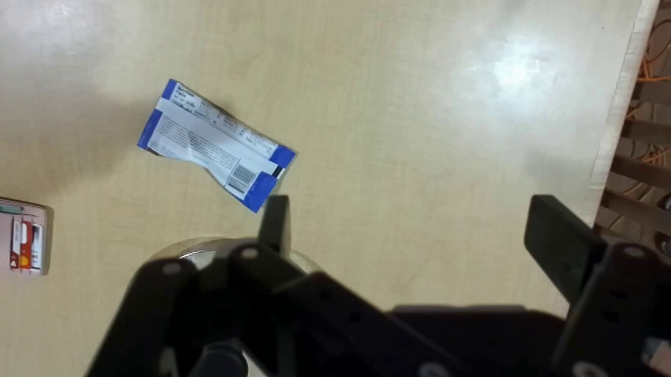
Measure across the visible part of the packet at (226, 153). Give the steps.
Physical span ≈ 13.8 cm
Opposite edges: (152, 111), (278, 182)
Span in pixels = sqrt((278 - 152)^2 + (182 - 111)^2) = 145 px
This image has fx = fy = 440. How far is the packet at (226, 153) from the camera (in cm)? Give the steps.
Depth = focal length * physical span / span in pixels = 440 * 13.8 / 145 = 41.9 cm
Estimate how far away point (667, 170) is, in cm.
106.6
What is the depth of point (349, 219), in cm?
46.1
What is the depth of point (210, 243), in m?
0.464
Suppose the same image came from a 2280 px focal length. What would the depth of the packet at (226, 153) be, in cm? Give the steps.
Depth = focal length * physical span / span in pixels = 2280 * 13.8 / 145 = 217.0 cm
